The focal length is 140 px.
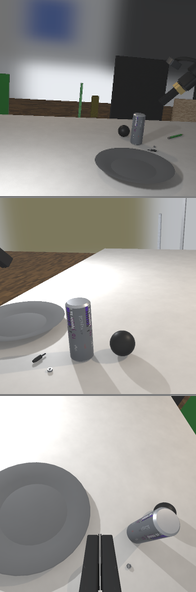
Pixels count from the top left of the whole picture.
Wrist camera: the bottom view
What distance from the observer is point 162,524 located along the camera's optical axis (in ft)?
0.795

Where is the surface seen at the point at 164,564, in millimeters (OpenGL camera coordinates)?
(163, -176, -346)

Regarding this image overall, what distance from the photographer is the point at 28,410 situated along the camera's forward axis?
1.563 ft

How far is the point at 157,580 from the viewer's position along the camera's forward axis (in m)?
0.329

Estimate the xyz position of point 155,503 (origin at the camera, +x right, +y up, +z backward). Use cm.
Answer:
(17.1, -3.0, -41.6)

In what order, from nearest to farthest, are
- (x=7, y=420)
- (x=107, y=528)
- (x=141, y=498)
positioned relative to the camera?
(x=107, y=528) → (x=141, y=498) → (x=7, y=420)

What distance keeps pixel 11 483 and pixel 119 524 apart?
295mm

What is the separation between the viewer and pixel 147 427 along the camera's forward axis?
22.03 inches

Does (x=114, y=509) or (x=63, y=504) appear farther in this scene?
(x=114, y=509)

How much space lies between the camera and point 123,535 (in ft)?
1.175

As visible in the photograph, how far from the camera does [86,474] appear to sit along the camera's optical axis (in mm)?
414

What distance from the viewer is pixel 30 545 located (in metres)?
0.306

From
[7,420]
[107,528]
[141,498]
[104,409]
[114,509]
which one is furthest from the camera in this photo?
[104,409]

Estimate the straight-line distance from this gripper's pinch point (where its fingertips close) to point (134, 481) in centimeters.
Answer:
33.4

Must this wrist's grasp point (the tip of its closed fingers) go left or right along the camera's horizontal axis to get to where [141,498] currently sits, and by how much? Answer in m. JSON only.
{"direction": "right", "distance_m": 0.128}

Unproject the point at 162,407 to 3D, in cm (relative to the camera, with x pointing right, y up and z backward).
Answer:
(29.4, 39.5, -64.1)

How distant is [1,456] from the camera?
38.7 cm

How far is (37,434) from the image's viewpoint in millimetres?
441

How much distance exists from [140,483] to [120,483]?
2.66 inches

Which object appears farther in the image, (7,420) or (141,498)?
(7,420)

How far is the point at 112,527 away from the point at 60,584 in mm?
168

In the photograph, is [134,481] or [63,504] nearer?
[63,504]

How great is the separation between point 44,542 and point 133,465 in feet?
1.134

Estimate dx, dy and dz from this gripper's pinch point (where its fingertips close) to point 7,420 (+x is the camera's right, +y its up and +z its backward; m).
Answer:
(-0.287, 0.280, -0.310)

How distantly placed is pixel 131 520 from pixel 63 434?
35.0 cm

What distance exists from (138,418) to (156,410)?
11.7 cm

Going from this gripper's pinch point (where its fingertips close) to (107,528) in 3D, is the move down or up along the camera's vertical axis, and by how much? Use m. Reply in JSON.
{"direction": "down", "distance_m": 0.040}
